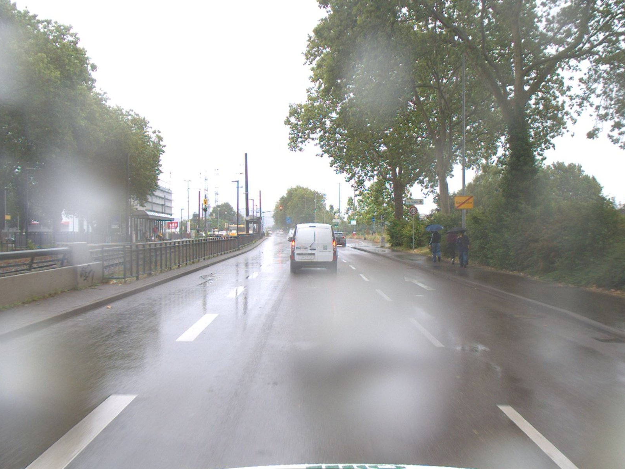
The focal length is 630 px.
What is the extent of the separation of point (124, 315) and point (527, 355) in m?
5.81

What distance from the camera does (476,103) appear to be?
32.2m

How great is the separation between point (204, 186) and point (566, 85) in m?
25.3

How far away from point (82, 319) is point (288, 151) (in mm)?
44337

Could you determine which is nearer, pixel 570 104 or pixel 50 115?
pixel 570 104

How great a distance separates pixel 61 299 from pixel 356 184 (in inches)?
1933

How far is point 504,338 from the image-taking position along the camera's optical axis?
7898 millimetres

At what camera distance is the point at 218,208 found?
145ft

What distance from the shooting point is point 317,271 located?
22.6 m

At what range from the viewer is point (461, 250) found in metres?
26.3

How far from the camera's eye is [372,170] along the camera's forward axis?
197 ft

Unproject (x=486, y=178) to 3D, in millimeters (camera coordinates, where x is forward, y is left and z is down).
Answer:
(30052, -8311, -2558)

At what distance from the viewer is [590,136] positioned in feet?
85.3

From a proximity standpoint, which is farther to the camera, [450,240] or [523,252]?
[450,240]

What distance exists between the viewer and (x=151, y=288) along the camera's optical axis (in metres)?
14.8

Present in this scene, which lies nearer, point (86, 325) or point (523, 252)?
point (86, 325)

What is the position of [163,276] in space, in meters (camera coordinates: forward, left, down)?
(18.01, 4.25, 1.13)

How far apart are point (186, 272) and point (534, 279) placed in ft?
35.7

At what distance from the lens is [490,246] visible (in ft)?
82.6

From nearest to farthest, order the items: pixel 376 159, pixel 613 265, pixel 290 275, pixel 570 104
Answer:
pixel 613 265 → pixel 290 275 → pixel 570 104 → pixel 376 159

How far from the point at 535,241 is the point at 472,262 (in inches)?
322

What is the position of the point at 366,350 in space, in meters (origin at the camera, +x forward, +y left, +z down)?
(7.22, -0.62, 1.26)

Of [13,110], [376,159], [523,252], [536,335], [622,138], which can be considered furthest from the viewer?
[376,159]
